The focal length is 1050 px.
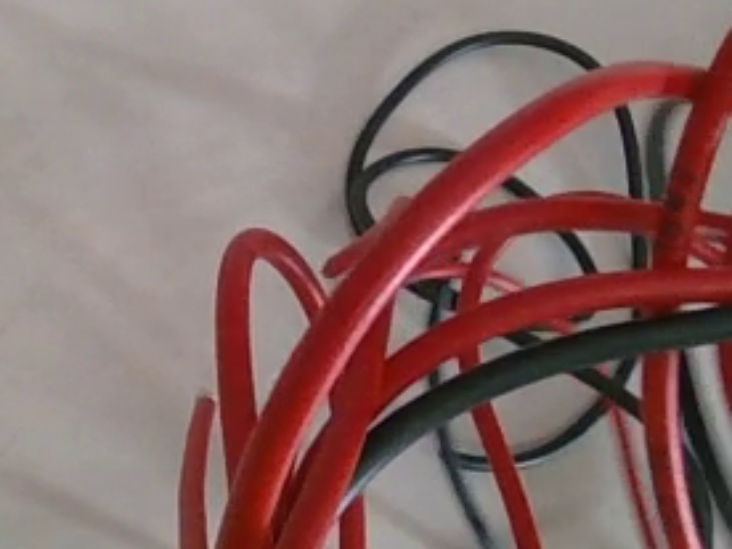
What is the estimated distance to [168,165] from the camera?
212 millimetres

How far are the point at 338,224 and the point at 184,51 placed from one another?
49 mm

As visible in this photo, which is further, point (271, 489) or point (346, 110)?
point (346, 110)

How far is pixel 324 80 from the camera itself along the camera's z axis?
0.229 metres

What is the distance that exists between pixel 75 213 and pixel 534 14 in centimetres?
12.0

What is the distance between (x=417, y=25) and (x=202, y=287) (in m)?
0.081

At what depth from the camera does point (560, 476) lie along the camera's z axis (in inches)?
8.92

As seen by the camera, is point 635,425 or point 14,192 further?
point 635,425

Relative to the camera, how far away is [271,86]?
225 millimetres

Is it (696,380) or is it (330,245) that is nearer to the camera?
(330,245)

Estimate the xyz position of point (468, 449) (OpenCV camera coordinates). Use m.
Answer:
(0.020, 0.036, 0.220)

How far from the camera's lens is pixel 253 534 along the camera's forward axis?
0.080 m

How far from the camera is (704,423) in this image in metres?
0.248

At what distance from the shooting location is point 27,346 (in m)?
0.194

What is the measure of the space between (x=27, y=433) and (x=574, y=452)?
114 mm

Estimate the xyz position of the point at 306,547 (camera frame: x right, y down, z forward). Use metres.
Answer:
(-0.005, 0.021, 0.082)

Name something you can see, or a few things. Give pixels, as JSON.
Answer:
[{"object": "cables", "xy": [627, 340]}]

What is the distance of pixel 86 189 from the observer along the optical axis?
0.673 ft
